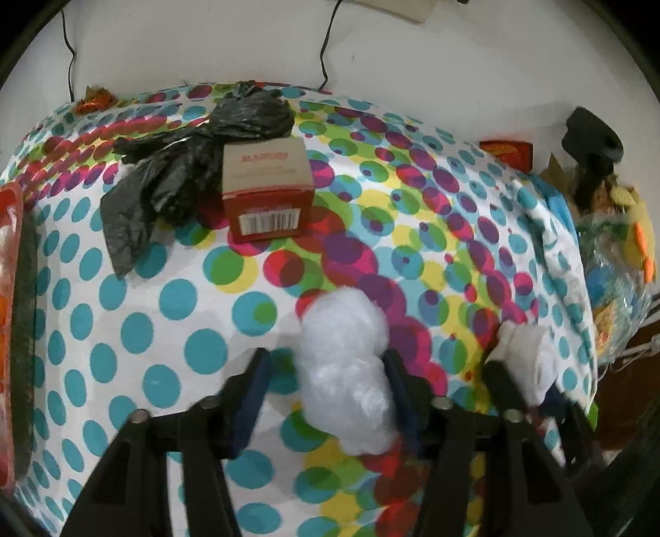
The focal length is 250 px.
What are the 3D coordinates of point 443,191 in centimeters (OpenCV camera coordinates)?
(10.1, -8.1, 19.1)

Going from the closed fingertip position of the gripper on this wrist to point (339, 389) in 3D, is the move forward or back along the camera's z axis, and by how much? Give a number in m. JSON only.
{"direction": "back", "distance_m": 0.038}

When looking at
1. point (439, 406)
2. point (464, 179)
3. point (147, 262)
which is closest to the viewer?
point (439, 406)

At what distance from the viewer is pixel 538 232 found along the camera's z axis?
197mm

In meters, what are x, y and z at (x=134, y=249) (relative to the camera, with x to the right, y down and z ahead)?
(-0.102, -0.019, 0.106)

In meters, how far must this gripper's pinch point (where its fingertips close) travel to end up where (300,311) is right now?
0.025

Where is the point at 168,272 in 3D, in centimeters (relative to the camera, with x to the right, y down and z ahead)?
(-9.2, -0.7, 12.8)

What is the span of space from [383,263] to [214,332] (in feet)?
0.350

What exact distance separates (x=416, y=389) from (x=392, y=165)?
174 mm

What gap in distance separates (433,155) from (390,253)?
5.21 inches

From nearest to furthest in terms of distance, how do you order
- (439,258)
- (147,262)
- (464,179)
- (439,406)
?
(439,406) < (147,262) < (439,258) < (464,179)

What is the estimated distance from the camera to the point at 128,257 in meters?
0.105

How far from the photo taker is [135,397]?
100 mm

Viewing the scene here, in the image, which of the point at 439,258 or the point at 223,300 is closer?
the point at 223,300

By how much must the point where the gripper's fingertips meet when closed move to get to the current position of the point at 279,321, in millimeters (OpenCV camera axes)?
(-24, -15, 1)

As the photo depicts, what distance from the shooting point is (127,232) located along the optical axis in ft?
0.342

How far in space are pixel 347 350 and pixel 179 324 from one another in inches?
3.55

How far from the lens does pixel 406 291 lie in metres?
0.151

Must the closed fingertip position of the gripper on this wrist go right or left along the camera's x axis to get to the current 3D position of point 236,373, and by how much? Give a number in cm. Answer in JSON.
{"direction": "left", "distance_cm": 4.5}

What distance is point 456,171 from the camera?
0.678 ft

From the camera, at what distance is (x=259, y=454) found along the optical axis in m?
0.105

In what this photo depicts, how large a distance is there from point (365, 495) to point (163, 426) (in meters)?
0.112

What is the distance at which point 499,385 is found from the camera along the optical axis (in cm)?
11.0

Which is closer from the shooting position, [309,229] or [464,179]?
[309,229]

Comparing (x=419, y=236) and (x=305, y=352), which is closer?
(x=305, y=352)

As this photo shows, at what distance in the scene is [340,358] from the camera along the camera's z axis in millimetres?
99

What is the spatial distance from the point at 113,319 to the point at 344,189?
17.4cm
